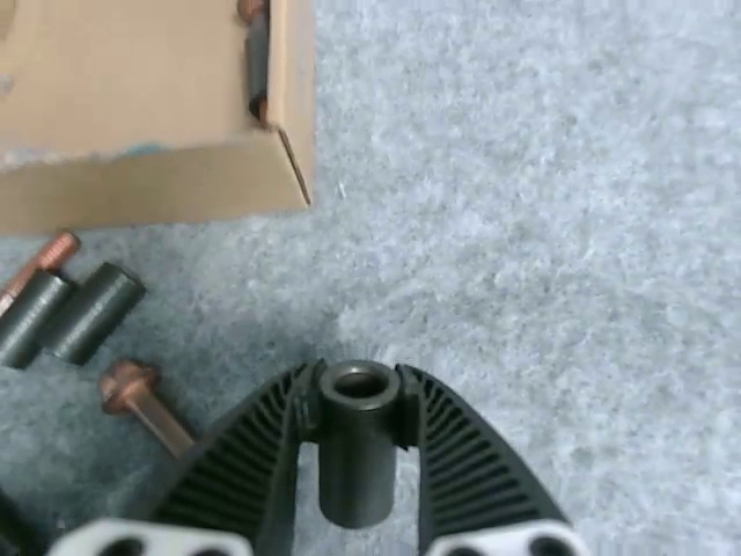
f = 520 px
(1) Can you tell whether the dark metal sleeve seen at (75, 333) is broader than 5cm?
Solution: No.
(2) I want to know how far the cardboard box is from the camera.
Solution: Approximately 23.7cm.
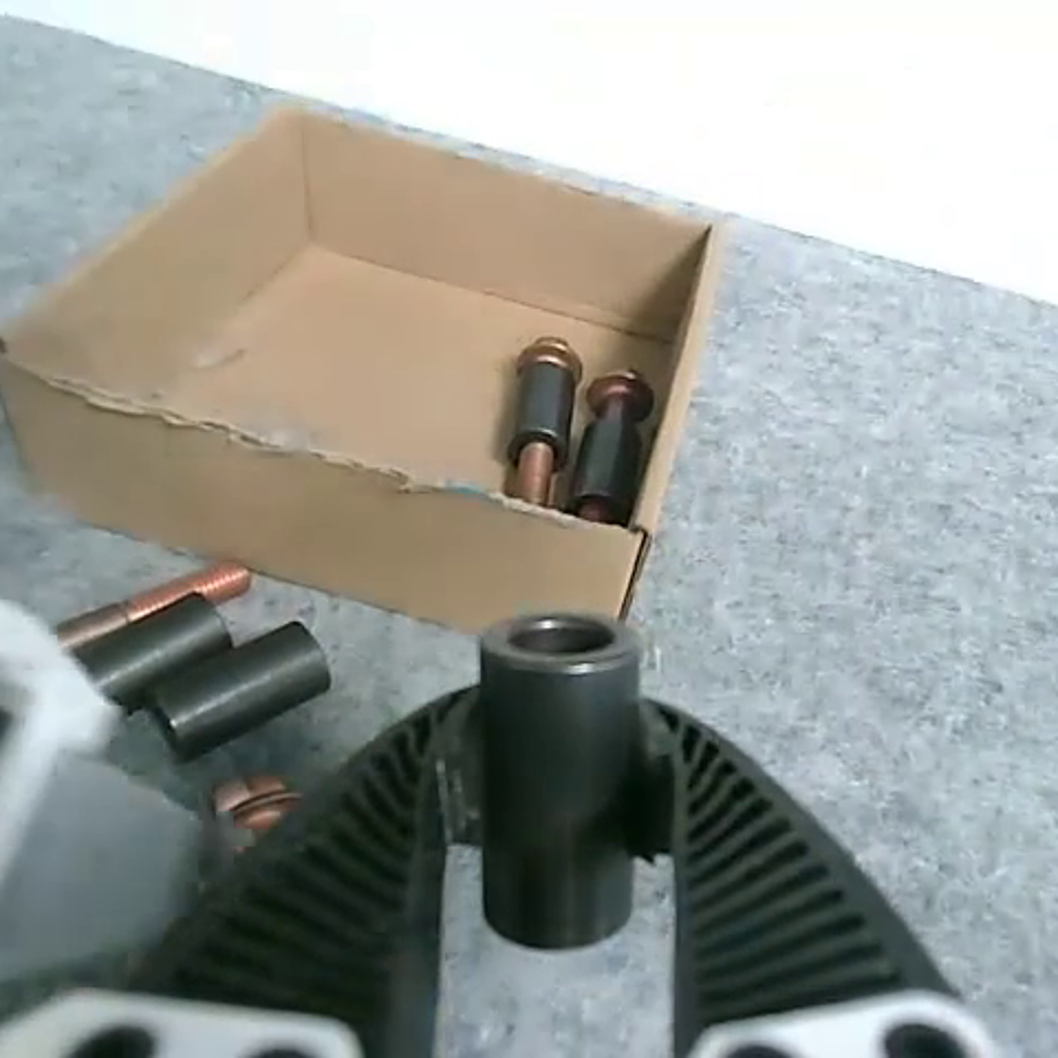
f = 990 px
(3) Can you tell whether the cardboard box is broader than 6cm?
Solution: Yes.
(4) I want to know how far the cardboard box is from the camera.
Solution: Approximately 29.9cm.
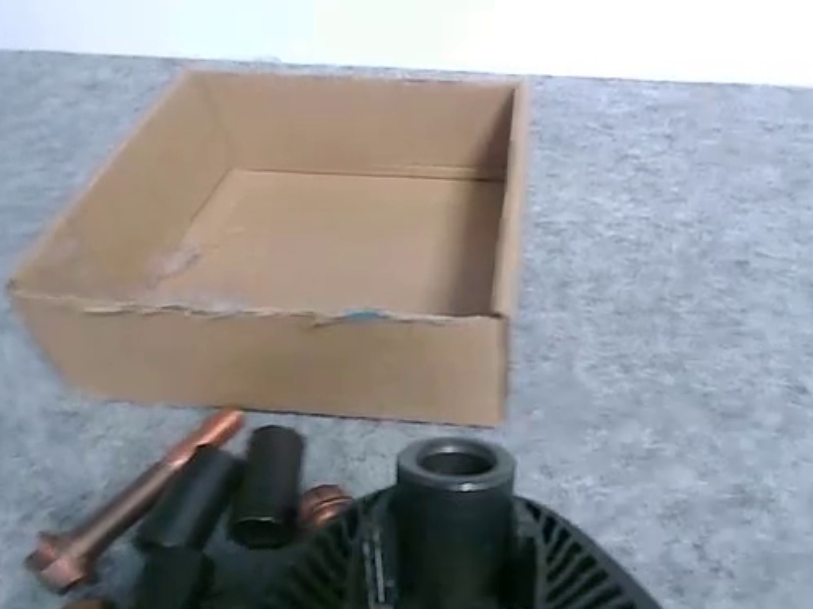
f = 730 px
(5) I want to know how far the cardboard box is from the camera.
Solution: Approximately 31.3cm.
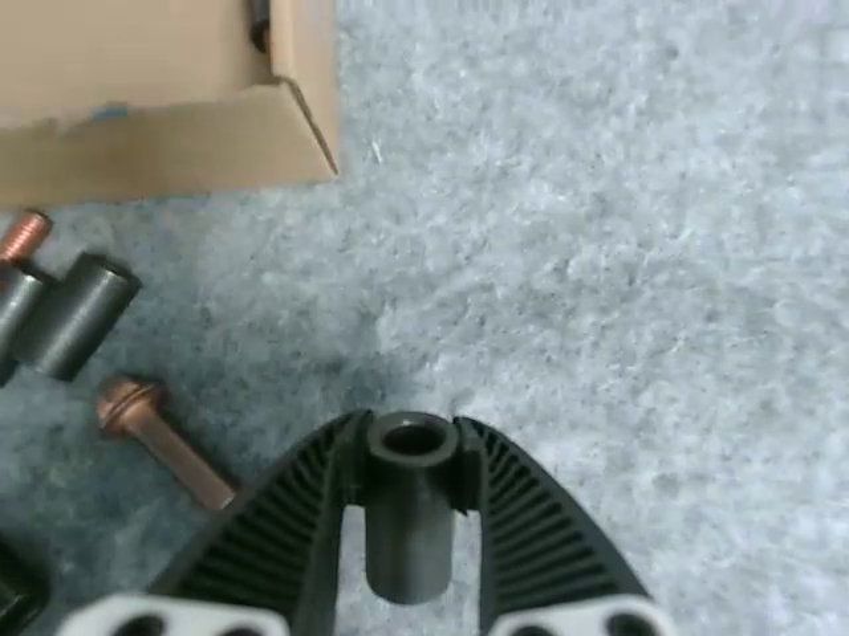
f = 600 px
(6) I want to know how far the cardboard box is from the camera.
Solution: Approximately 19.5cm.
